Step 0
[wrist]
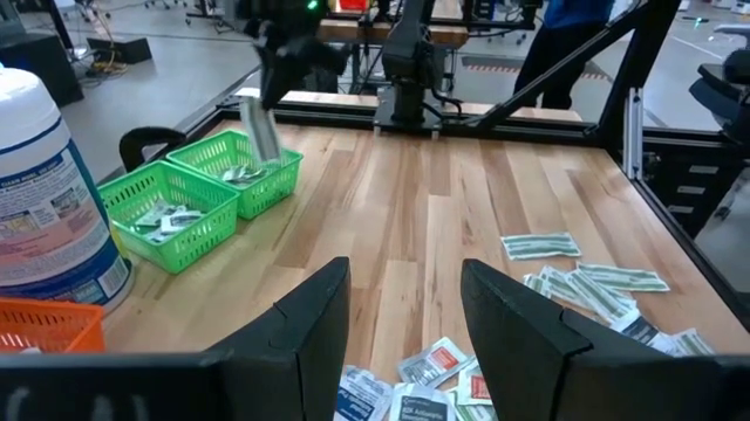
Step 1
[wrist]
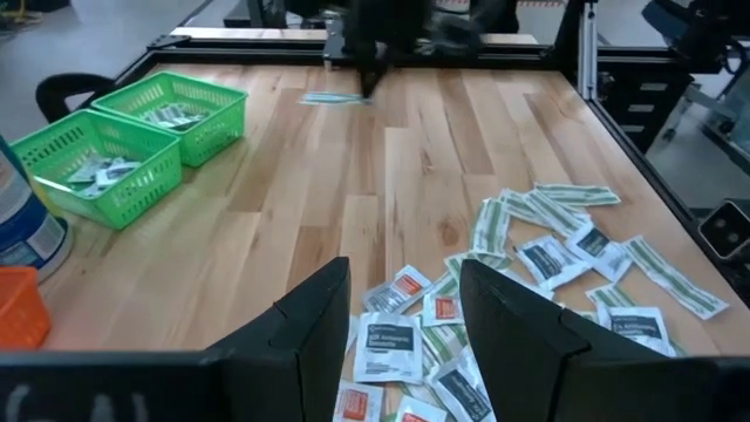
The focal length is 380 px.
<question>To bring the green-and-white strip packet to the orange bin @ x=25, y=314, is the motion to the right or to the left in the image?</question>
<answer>Left.</answer>
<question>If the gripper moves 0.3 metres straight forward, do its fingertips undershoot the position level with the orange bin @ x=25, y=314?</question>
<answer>No.</answer>
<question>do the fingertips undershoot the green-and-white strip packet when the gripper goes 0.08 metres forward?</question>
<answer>Yes.</answer>
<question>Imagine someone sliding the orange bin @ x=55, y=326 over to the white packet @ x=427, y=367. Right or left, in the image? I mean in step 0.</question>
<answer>Right.</answer>
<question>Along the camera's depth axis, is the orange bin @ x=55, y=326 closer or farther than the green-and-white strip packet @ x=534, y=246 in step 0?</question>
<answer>Closer.</answer>
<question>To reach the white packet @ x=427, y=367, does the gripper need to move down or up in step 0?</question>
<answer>Down.</answer>
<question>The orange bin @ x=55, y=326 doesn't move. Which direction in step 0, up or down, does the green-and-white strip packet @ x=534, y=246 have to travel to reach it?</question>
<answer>Down.</answer>
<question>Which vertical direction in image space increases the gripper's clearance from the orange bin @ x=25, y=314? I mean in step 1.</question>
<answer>Up.</answer>
